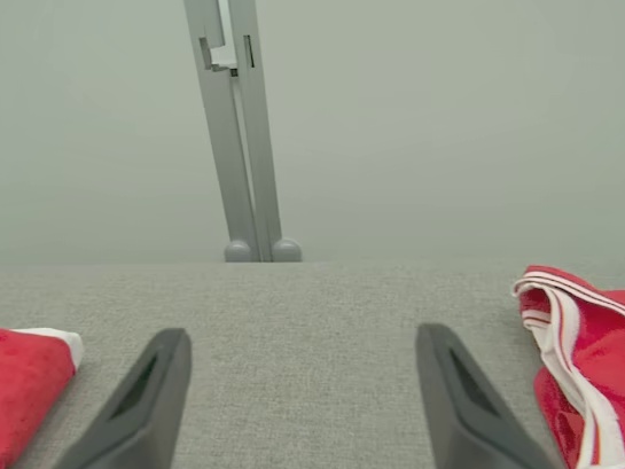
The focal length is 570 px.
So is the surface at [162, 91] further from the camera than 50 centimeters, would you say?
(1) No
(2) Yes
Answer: 2
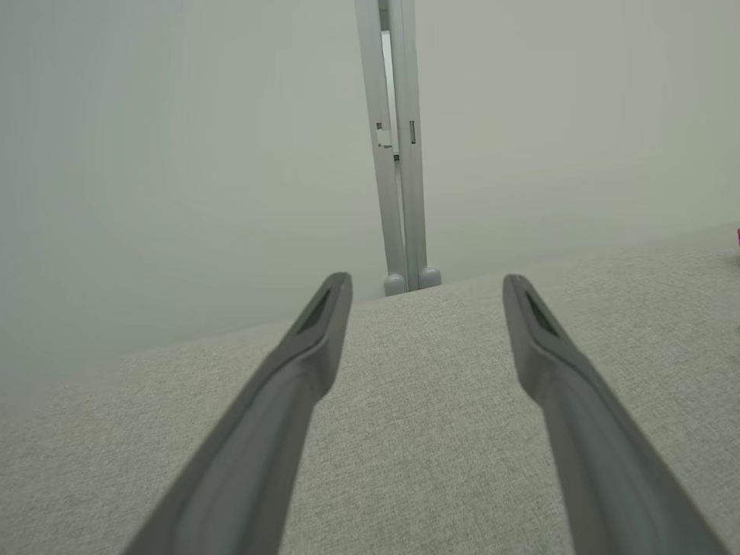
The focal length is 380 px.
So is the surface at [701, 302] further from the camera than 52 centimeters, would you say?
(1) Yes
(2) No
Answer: 2
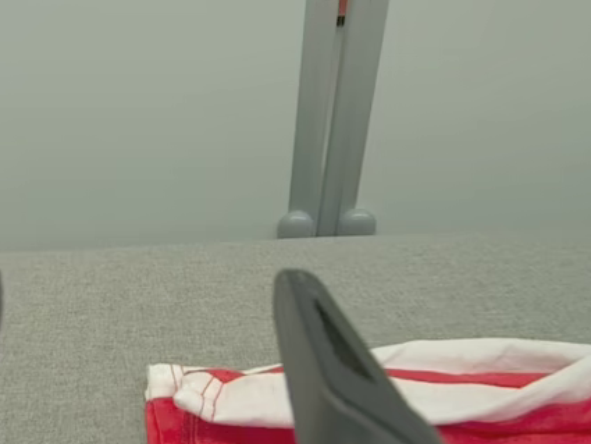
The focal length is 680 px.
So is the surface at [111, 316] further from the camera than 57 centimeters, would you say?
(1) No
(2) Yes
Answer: 1
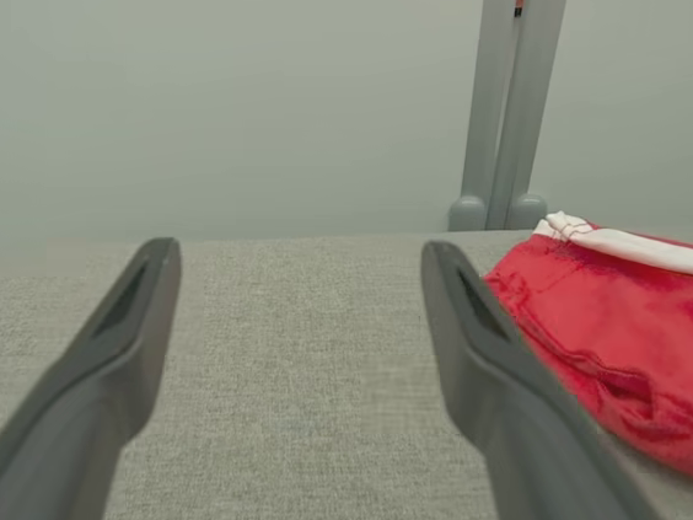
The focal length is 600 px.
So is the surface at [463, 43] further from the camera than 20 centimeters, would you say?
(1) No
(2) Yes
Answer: 2
